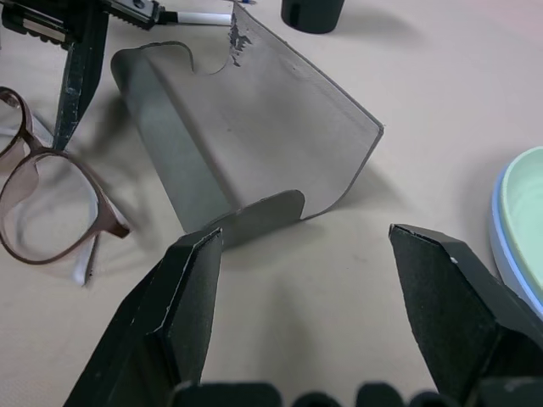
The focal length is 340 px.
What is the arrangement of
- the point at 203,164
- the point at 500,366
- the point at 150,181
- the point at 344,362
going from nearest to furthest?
1. the point at 500,366
2. the point at 344,362
3. the point at 203,164
4. the point at 150,181

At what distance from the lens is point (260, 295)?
0.471ft

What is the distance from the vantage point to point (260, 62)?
0.681 feet

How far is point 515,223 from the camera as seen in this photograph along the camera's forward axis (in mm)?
179

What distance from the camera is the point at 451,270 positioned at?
0.235 feet

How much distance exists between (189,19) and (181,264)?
0.294 metres

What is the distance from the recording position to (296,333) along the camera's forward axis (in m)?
0.134

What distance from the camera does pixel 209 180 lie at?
145 millimetres

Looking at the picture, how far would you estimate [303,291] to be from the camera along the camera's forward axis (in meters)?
0.147

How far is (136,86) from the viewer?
0.183 m

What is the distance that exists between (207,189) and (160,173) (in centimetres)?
2.9

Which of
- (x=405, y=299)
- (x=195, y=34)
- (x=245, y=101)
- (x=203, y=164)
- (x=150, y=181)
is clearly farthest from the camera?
(x=195, y=34)

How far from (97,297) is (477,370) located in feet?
0.429

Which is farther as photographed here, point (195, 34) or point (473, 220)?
point (195, 34)

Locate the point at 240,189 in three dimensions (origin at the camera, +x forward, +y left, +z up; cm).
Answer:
(17.7, 1.4, 0.7)

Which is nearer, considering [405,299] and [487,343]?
[487,343]

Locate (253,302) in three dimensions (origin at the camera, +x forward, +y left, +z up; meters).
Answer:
(0.141, 0.006, -0.042)

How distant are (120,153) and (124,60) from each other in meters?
0.056

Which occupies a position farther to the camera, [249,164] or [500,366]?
[249,164]

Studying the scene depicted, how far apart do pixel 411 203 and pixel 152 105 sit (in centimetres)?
15.2

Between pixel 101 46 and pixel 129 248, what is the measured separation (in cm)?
11.3

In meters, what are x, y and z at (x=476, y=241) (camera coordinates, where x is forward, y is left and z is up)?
(0.180, -0.114, -0.021)

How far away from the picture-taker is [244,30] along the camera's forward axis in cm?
21.0
